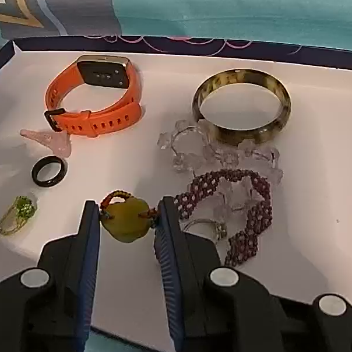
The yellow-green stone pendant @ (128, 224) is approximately 2.0cm in width.
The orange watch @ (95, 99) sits 25.8cm from the camera.
